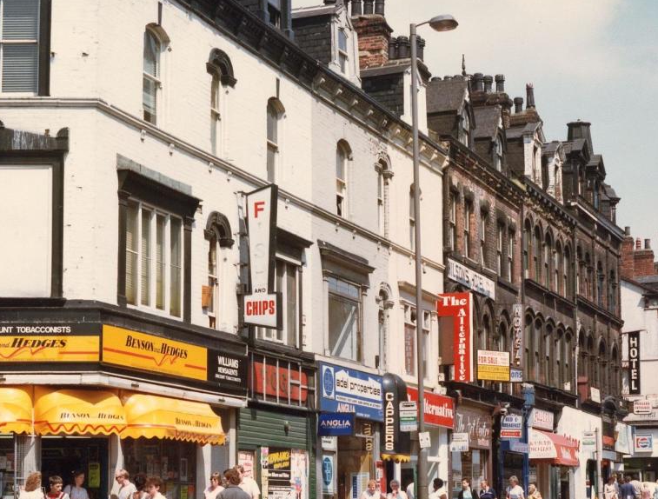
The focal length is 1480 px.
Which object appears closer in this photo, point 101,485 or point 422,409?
point 101,485

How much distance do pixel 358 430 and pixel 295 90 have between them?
31.1 feet

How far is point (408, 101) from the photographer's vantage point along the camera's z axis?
148ft

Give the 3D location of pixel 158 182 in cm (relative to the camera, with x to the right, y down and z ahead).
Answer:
(-333, -132, 2892)

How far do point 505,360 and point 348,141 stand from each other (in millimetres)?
11713

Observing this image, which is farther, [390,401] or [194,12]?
[390,401]

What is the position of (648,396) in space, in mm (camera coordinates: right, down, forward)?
(16896, 7783, 78474)

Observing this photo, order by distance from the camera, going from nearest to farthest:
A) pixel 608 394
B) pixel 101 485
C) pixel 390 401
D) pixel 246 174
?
pixel 101 485 < pixel 246 174 < pixel 390 401 < pixel 608 394

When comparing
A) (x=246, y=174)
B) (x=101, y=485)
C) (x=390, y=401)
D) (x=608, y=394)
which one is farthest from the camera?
(x=608, y=394)

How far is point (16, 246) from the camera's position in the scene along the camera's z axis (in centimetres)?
2640

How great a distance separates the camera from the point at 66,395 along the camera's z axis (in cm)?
2598

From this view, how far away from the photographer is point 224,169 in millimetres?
32091

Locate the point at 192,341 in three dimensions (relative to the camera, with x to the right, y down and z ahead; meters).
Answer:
(-2.76, 1.86, 29.93)

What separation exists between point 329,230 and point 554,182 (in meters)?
25.9

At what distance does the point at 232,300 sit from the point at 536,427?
2621 centimetres

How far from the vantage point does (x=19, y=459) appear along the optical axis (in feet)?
85.0

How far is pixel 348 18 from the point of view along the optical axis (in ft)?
134

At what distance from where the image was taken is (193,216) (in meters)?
30.6

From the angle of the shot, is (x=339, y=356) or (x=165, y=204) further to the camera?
(x=339, y=356)

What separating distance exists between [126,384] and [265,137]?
9.41 meters

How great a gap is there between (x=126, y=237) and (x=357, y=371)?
40.8 ft

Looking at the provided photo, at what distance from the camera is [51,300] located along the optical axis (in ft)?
85.8

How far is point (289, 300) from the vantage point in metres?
35.6
